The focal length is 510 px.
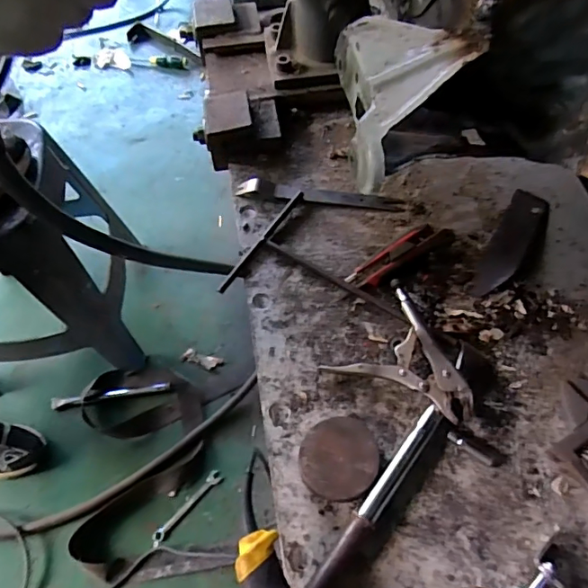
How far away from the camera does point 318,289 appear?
66.3cm

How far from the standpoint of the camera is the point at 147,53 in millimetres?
1801

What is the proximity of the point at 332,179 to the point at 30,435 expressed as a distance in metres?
0.842

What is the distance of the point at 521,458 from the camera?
55.3 cm

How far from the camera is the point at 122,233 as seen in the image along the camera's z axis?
121.6cm

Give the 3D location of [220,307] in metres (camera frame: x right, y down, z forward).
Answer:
(-0.182, 0.035, 1.280)

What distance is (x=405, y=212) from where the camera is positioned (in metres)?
0.727

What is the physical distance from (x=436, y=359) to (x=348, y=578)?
0.788ft

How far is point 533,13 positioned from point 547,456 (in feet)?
1.507

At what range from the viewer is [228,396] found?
113.0 cm

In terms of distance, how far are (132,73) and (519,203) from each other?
1499mm

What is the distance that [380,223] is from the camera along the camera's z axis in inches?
28.19

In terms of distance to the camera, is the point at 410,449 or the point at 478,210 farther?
the point at 478,210

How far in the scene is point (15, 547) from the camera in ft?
3.292

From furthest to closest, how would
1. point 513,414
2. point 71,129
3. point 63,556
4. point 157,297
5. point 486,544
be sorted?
point 71,129 > point 157,297 > point 63,556 > point 513,414 > point 486,544

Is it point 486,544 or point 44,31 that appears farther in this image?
point 486,544

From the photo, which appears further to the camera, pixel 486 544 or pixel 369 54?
pixel 486 544

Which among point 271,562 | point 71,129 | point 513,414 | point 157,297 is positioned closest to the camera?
point 271,562

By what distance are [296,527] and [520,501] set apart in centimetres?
23.1

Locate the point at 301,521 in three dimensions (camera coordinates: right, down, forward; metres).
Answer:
(0.008, 0.232, 0.524)

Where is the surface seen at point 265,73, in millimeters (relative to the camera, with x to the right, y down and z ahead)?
(-48, -375, 875)

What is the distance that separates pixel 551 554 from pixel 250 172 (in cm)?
59.9

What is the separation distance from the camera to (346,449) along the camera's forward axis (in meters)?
0.537
